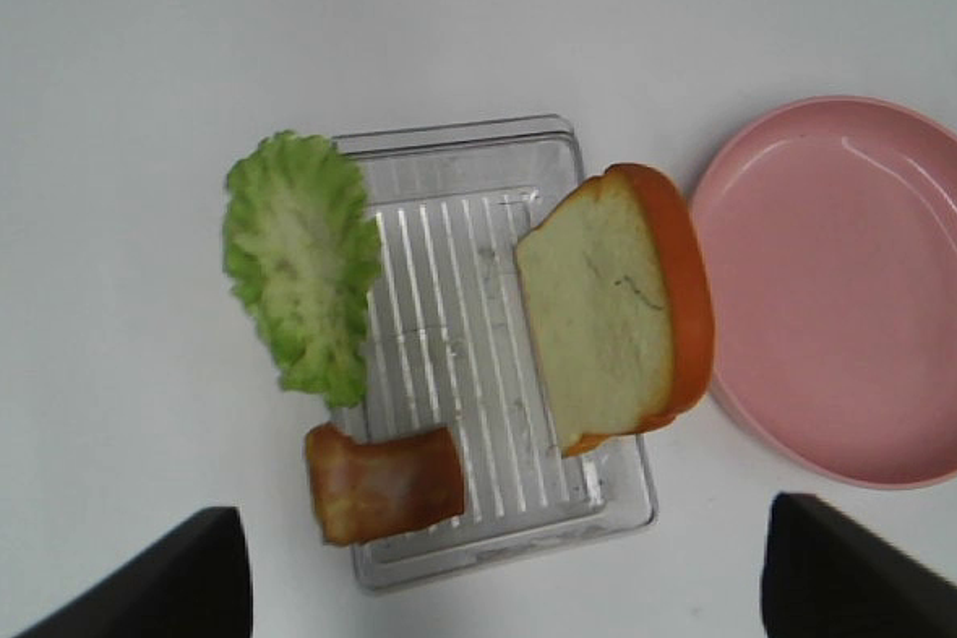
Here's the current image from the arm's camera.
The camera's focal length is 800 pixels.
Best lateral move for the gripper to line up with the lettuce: left.
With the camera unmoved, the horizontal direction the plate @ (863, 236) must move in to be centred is left.
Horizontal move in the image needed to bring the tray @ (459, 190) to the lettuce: left.
